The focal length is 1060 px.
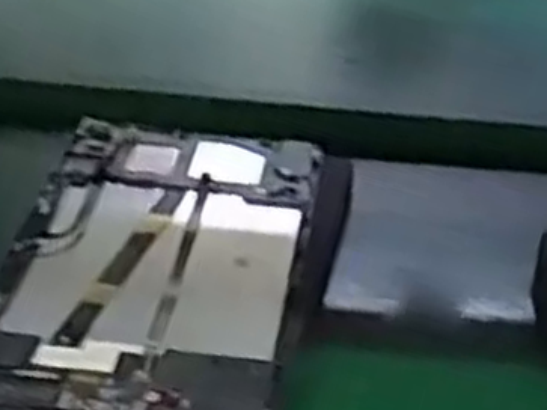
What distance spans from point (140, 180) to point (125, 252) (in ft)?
0.23

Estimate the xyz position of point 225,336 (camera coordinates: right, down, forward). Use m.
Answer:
(-0.023, 0.063, 0.511)

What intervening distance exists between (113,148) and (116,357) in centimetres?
18.1

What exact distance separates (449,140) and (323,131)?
0.286 feet

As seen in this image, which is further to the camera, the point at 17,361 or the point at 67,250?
the point at 67,250

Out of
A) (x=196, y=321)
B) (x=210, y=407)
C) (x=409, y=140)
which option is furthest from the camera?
(x=409, y=140)

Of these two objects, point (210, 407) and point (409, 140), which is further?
point (409, 140)

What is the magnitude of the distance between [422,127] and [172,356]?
0.29 m

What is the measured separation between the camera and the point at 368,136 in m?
0.71

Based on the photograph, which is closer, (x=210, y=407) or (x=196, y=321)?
(x=210, y=407)

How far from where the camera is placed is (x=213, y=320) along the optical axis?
521 mm

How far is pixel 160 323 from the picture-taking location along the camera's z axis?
20.38 inches

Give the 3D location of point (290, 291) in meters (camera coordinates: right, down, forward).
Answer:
(0.009, 0.044, 0.542)

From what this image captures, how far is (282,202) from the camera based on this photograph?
60.8 cm

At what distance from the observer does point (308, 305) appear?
537mm

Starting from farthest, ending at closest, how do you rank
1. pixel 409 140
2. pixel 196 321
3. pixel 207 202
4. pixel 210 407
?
pixel 409 140, pixel 207 202, pixel 196 321, pixel 210 407

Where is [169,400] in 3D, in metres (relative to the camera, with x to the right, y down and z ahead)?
(-0.046, 0.087, 0.477)

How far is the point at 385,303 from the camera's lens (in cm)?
60.1

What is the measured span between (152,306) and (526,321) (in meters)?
0.21

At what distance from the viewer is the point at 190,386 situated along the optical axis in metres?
0.48

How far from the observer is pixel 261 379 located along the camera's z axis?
0.48 metres

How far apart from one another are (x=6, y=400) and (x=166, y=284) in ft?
0.35

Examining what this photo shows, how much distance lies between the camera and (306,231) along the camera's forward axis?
58.7 centimetres
